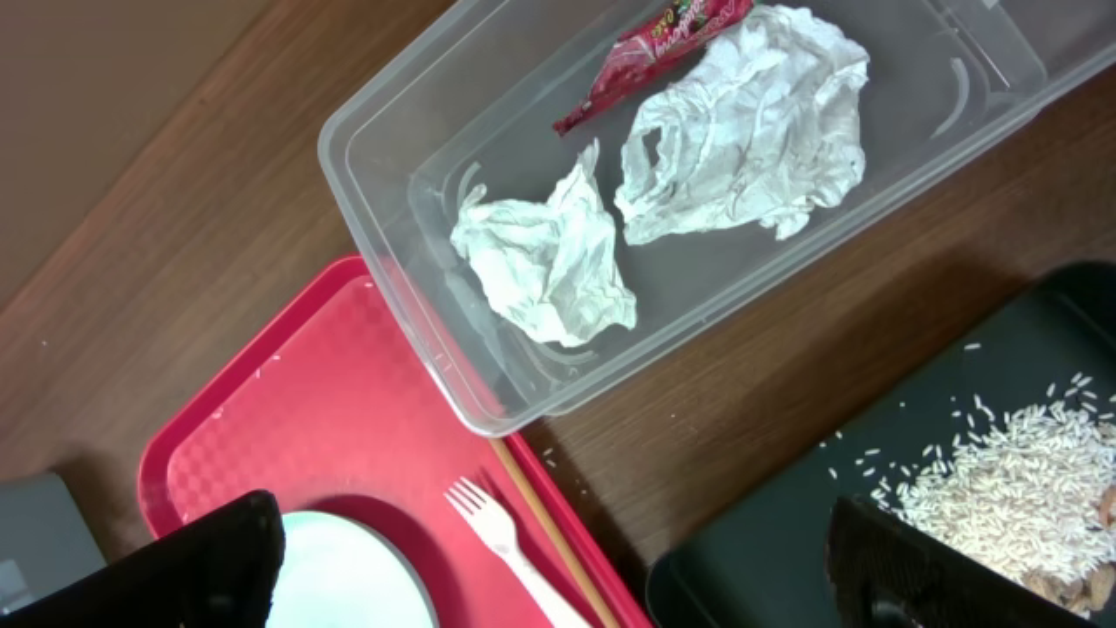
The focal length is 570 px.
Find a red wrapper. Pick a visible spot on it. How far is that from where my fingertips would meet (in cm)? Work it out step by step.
Where the fingertips would meet: pixel (551, 519), depth ≈ 9.5 cm
Red wrapper: pixel (653, 46), depth ≈ 31.5 cm
Forward = object depth − fingertip depth = 31.5 − 9.5 = 22.0 cm
Right of the fingertips ≈ 5.6 cm
Down from the fingertips ≈ -18.4 cm
Distance = √(forward² + right² + down²) = √(22.0² + 5.6² + (-18.4)²) = 29.2 cm
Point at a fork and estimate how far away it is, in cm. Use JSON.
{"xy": [482, 511], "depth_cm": 36.2}
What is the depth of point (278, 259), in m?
0.42
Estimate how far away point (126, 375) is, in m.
0.47
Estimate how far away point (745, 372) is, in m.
0.32
